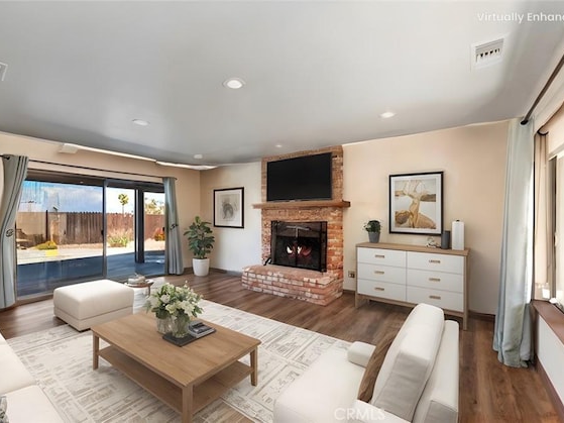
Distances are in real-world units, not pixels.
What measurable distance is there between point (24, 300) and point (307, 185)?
478 cm

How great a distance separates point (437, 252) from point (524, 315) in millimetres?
985

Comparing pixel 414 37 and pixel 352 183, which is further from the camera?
pixel 352 183

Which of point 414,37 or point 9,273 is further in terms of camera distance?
point 9,273

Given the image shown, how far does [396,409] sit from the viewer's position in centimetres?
119

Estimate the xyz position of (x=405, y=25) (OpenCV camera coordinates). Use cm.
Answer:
(70, -106, 159)

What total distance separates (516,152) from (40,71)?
419 centimetres

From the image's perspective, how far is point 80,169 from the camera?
4539 mm

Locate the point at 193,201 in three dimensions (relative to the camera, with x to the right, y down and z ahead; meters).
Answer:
(-2.18, -0.24, 6.56)

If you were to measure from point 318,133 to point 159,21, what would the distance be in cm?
255

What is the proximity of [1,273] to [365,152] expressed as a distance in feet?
18.4

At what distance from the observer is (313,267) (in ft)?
15.7

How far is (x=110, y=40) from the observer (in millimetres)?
1650

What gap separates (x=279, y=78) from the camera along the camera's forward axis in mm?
2179

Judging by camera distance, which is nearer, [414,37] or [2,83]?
[414,37]

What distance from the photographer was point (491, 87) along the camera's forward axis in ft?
7.65

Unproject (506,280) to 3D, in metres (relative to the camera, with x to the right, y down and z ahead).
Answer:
(2.19, 0.67, 2.75)

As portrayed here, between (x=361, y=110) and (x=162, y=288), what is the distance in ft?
8.43

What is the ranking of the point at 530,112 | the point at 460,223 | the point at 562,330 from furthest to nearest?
the point at 460,223
the point at 530,112
the point at 562,330

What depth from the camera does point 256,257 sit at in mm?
5756

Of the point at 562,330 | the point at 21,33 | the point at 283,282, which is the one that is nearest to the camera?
the point at 21,33

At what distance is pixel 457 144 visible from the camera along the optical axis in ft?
12.3

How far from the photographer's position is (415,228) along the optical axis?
13.2 ft
